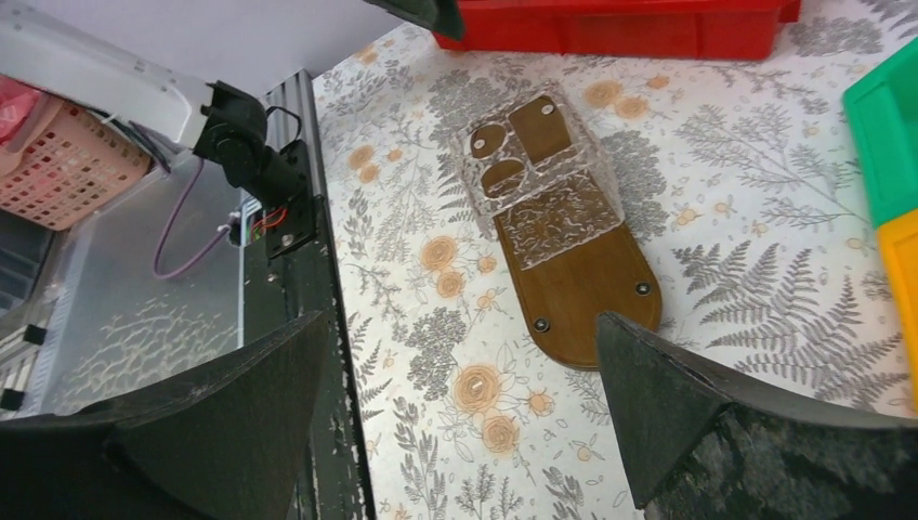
How far past the fingertips, in the pointing direction, is the red crate at 712,29, in cm? Digits only. Answer: 34.6
For alignment with the red crate at 712,29, would you move the gripper left or right? Answer: right
